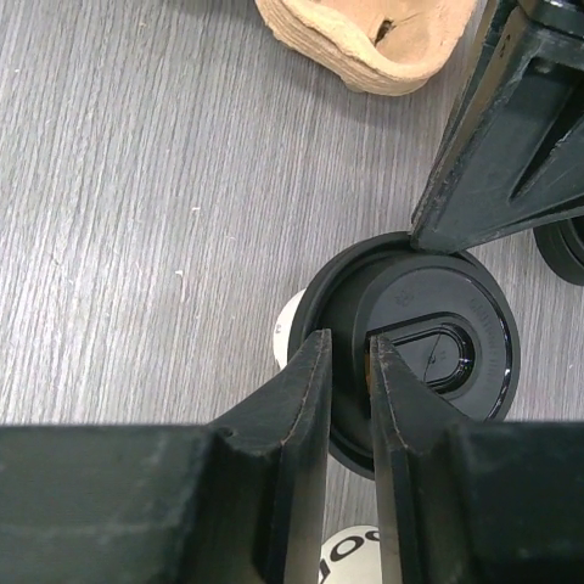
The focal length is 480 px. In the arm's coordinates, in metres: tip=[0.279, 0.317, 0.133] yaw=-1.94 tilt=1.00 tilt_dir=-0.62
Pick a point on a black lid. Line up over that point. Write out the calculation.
Black lid: at (441, 307)
Where the gripper would land: (348, 348)
Error right in the picture ~ 0.035 m
Error up in the picture ~ 0.013 m
Picture right, in the arm's axes = (cos(yaw), sin(yaw)) = (cos(-1.94), sin(-1.94)) = (-0.361, -0.933)
Picture up, in the arm's axes = (-sin(yaw), cos(yaw)) = (0.933, -0.361)
Move = error right * picture right + error up * picture up = 0.035 * (-0.361, -0.933) + 0.013 * (0.933, -0.361) = (-0.001, -0.037) m
Target = tip + move = (0.279, 0.317) + (-0.001, -0.037) = (0.278, 0.280) m
Length of the move = sqrt((-0.001)**2 + (-0.037)**2) = 0.037 m
Already lined up (within 0.02 m)? 0.037 >= 0.02, so no
